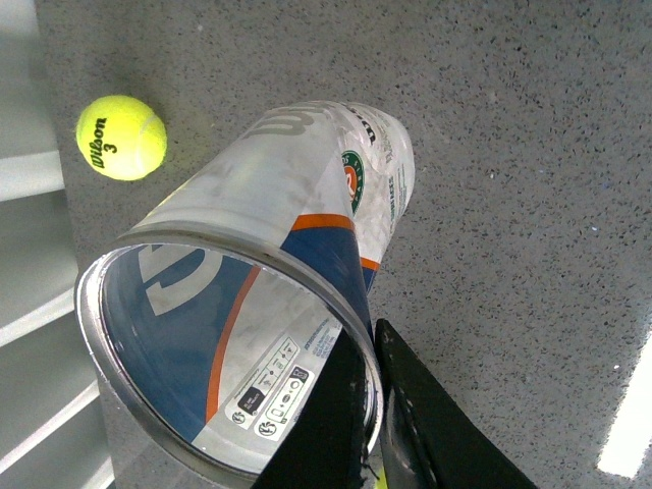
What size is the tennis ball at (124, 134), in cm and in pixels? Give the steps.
Actual span ≈ 6.7 cm
Edges: (92, 167), (150, 109)
Span in pixels = √((150 − 92)² + (167 − 109)²) = 82 px
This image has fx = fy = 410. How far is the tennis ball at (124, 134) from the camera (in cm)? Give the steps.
Depth = focal length × actual span ÷ span in pixels = 410 × 6.7 ÷ 82 = 33.5 cm
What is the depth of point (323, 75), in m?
0.305
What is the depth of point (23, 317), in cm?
40.8
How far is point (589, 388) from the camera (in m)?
0.314
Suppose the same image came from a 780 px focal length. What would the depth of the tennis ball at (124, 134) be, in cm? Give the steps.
Depth = focal length × actual span ÷ span in pixels = 780 × 6.7 ÷ 82 = 63.7 cm
